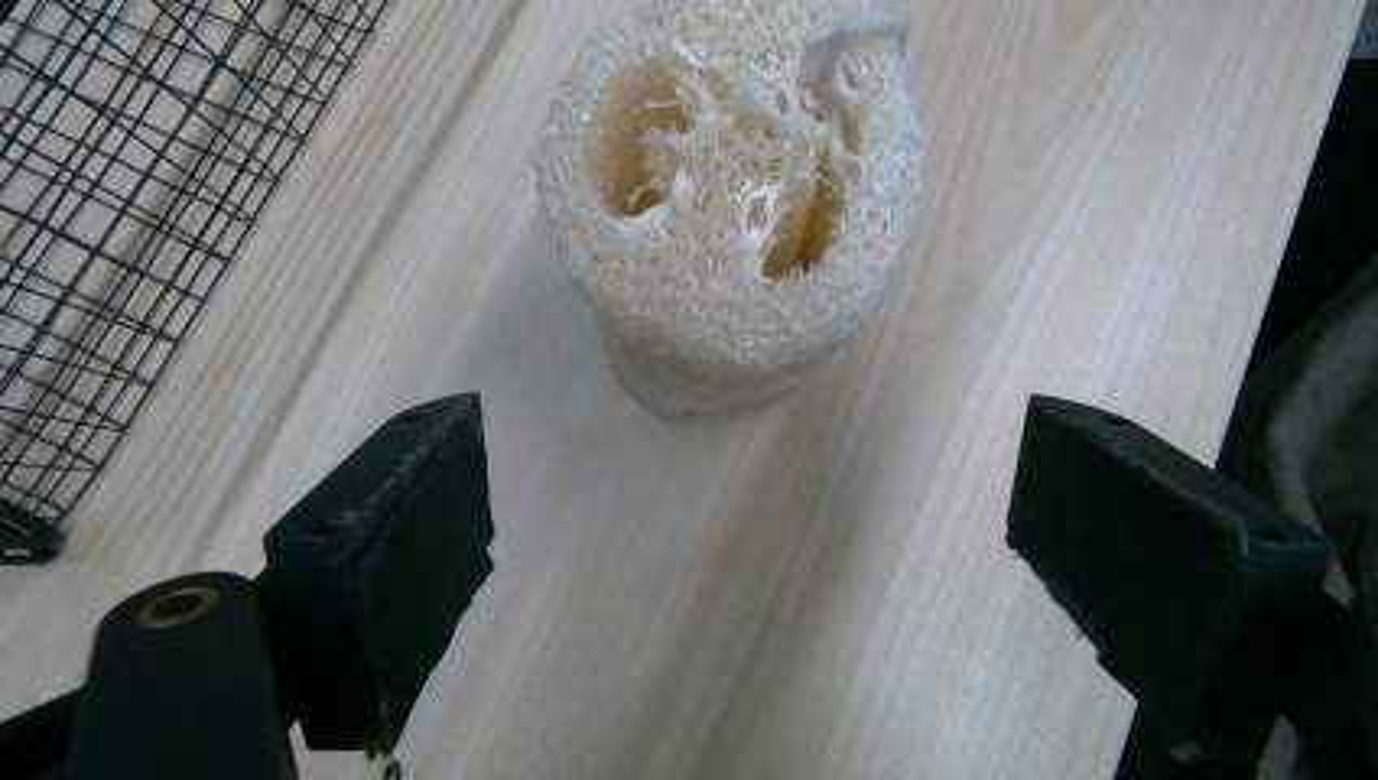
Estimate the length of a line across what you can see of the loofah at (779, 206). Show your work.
Real size ≈ 5.6 cm
Endpoints: (547, 206), (914, 206)
Size in pixels = 914 − 547 = 367 px
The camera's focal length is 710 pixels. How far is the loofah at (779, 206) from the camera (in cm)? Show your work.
Depth = focal length × real size ÷ size in pixels = 710 × 5.6 ÷ 367 = 10.8 cm
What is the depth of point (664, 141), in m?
0.109
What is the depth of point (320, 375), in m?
0.187
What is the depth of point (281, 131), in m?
0.200
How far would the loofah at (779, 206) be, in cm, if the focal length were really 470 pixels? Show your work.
Depth = focal length × real size ÷ size in pixels = 470 × 5.6 ÷ 367 = 7.2 cm
